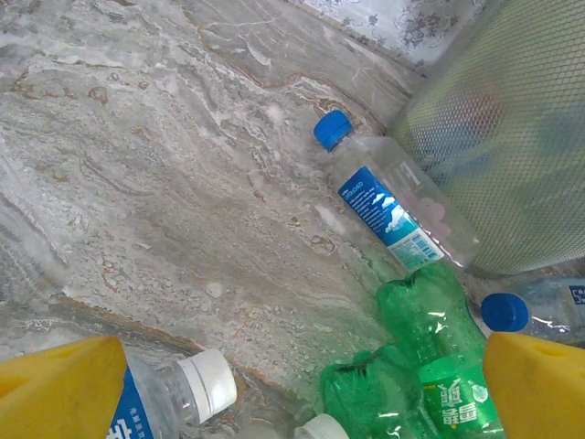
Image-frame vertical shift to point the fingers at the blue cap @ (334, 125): Up
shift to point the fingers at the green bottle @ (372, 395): 2 inches right / 4 inches down
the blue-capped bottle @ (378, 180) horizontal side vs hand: Right
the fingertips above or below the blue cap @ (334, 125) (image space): Below
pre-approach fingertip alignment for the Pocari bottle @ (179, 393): 2 inches left / 3 inches down
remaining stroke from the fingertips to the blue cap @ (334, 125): 9 inches
